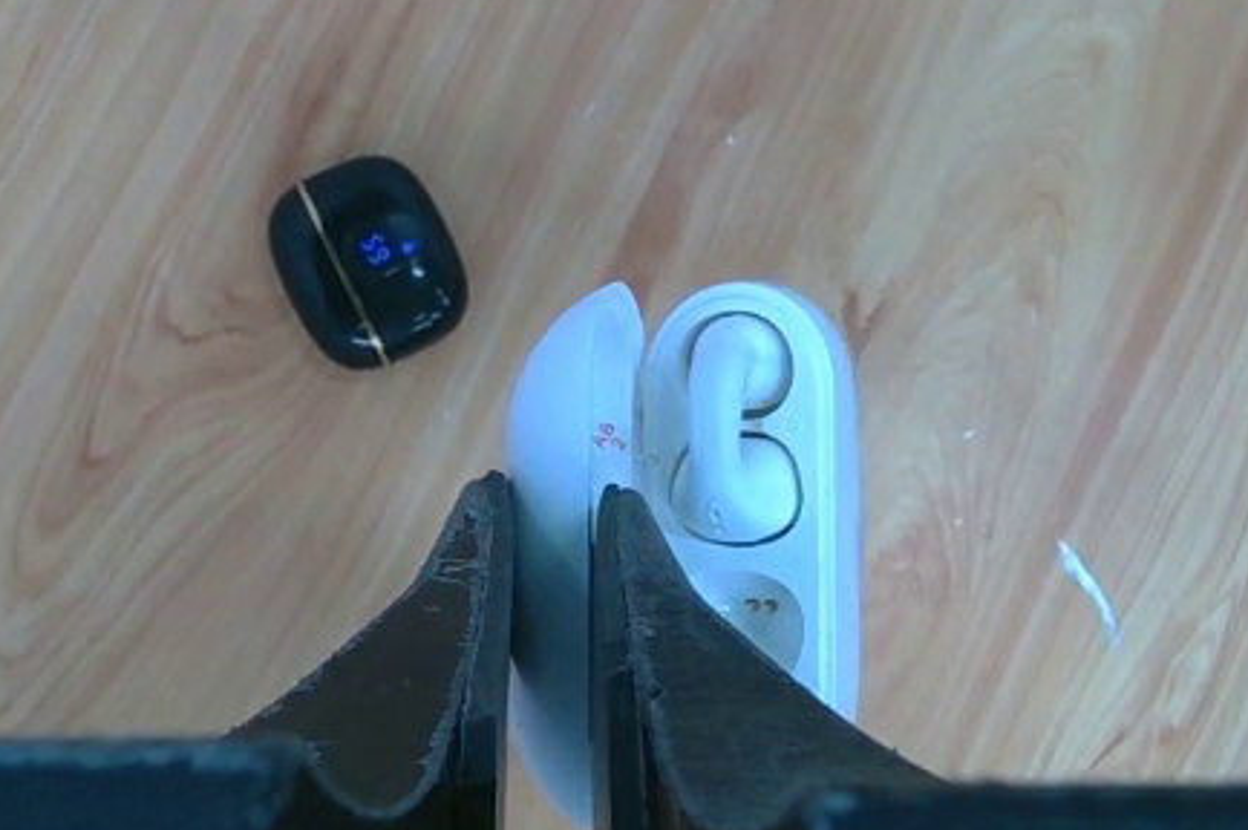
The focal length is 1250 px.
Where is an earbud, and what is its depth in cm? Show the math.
Position in the image: (739, 485)
Opposite edges: (736, 315), (736, 543)
Apparent size = 543 - 315 = 228 px
Actual size ≈ 2.7 cm
Distance = focal length × actual size / apparent size = 1250 × 2.7 / 228 = 14.8 cm
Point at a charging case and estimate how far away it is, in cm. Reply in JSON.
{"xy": [595, 413], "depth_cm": 14.0}
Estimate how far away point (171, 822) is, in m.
0.034
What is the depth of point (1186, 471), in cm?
35.6
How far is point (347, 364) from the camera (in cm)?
32.4
